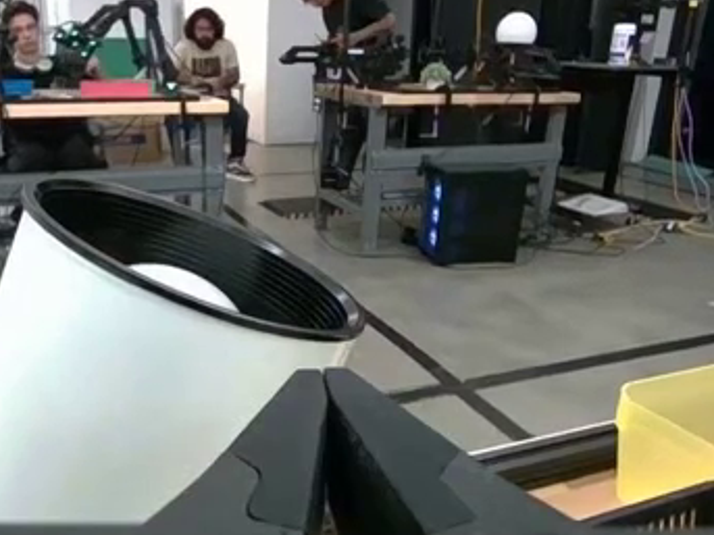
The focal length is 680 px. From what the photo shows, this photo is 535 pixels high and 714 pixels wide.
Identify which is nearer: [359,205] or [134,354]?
[134,354]

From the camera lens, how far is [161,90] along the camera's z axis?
2.934m

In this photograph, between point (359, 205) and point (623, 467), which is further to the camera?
point (359, 205)

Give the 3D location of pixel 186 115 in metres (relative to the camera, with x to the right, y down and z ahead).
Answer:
(-0.725, -0.643, 2.796)

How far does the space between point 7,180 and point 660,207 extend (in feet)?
13.304

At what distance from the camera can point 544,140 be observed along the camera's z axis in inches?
149.35

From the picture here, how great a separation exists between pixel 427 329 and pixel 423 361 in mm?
270

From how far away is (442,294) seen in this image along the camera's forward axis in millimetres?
3195

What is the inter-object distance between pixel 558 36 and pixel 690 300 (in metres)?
1.604

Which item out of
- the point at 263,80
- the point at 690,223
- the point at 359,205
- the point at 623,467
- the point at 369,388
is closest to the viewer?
the point at 369,388

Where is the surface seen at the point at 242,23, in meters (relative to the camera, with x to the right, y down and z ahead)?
(-0.988, -2.081, 5.717)

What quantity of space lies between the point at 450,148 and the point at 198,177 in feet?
4.451

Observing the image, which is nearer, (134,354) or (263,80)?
(134,354)

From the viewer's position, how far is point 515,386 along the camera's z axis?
7.913 feet

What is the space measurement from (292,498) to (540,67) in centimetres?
392.0

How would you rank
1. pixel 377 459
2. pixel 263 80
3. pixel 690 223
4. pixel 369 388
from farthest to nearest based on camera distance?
pixel 263 80, pixel 690 223, pixel 369 388, pixel 377 459

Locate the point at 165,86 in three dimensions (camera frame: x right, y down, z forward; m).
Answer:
(-0.868, -0.819, 2.976)

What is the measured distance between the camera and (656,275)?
3.630 meters

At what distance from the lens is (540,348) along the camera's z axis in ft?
8.931

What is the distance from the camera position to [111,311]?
0.152 meters

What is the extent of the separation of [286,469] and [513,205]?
3628mm

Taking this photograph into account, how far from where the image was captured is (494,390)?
2.368 meters

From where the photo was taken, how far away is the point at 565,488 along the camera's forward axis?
16.55 inches
